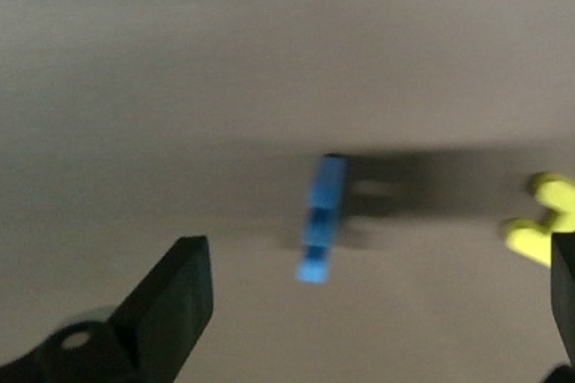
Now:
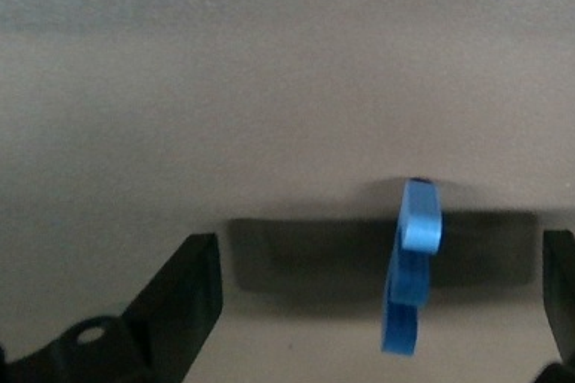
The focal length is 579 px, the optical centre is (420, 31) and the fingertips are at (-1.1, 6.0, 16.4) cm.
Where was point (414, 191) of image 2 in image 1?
[326, 163]
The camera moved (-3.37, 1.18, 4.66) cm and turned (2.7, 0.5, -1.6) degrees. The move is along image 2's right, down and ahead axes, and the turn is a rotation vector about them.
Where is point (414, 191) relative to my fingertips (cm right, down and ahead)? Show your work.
Match in image 1: (326, 163)
Lens distortion: small
With the camera's turn undone = (326, 163) rotated by (-2.7, -0.5, 1.6) degrees = (316, 189)
Parallax in x = 316 - 414 = -98 px
Pixels from centre = 316 - 420 = -104 px
Depth = (focal length × move right - pixels from centre × move ahead) / parallax = (579 × (-3.37) - (-104) × 4.66) / (-98) = (-1951.23 - (-484.64)) / (-98) = -1466.59 / (-98) = 15.0 cm
Right of the camera = (x - centre x) × depth / focal length = (414 - 420) × 15.0 / 579 = -0.2 cm
Down from the camera = (y - centre y) × depth / focal length = (191 - 31) × 15.0 / 579 = 4.1 cm
From the fingertips = (right, down, depth) - fingertips = (-0.2, 4.1, 15.0) - (-1.1, 6.0, 16.4) = (0.9, -1.9, -1.4) cm
Between the fingers? no
